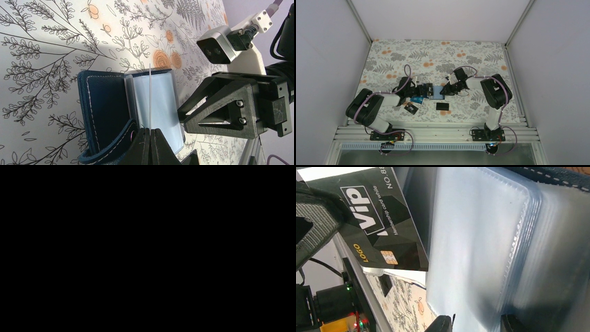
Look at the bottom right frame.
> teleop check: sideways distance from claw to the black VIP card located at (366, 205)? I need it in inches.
From here, 2.3 inches to the left.
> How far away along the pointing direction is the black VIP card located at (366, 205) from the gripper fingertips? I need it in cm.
About 3.9 centimeters along the axis.
